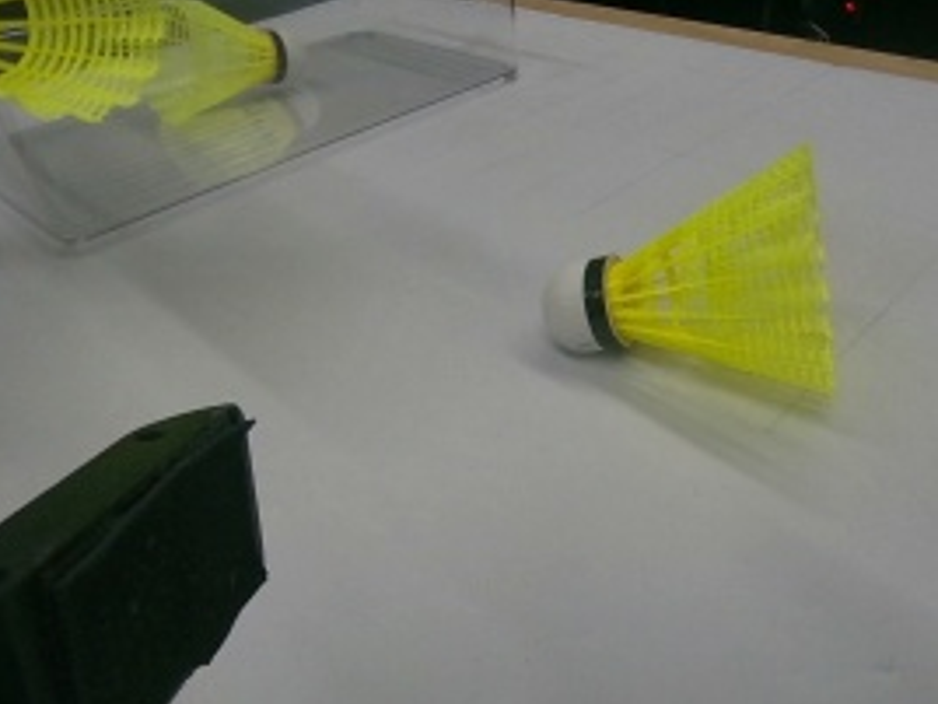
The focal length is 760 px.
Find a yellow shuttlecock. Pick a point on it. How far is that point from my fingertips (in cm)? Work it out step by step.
Where the fingertips would meet: at (625, 467), depth ≈ 11.2 cm
Yellow shuttlecock: at (719, 295), depth ≈ 19.4 cm
Forward = object depth − fingertip depth = 19.4 − 11.2 = 8.2 cm
Right of the fingertips ≈ 3.1 cm
Down from the fingertips ≈ -3.8 cm
Distance = √(forward² + right² + down²) = √(8.2² + 3.1² + (-3.8)²) = 9.6 cm
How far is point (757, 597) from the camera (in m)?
0.16
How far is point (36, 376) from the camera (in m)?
0.23
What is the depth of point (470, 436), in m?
0.20
